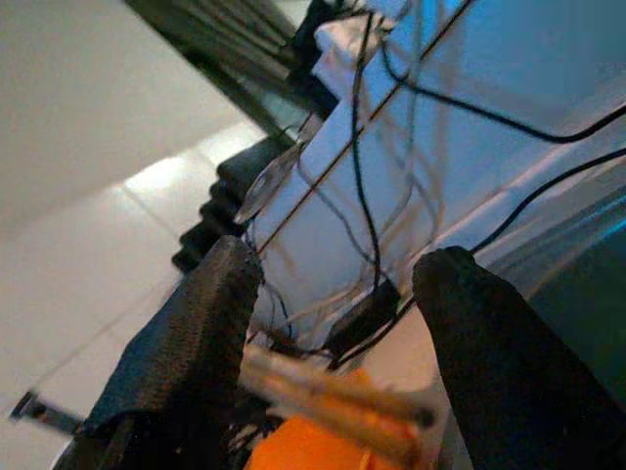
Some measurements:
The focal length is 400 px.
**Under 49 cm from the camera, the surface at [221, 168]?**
No

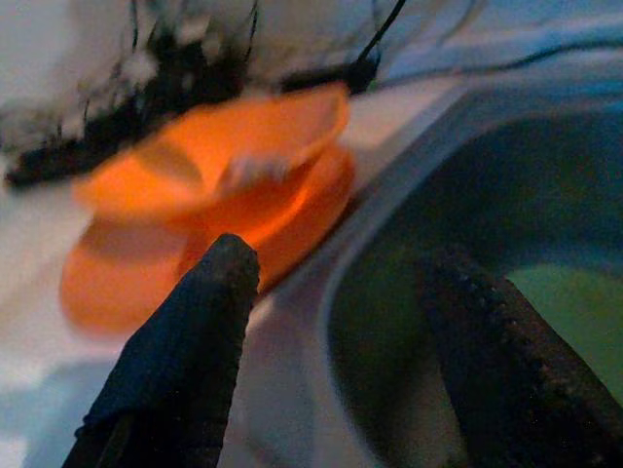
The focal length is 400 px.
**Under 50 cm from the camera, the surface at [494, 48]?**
Yes

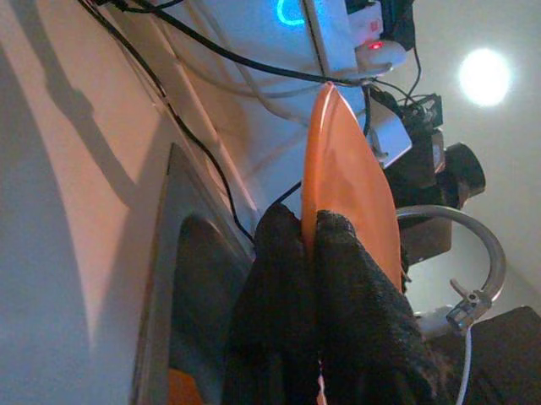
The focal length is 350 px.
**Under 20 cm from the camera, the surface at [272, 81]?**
No

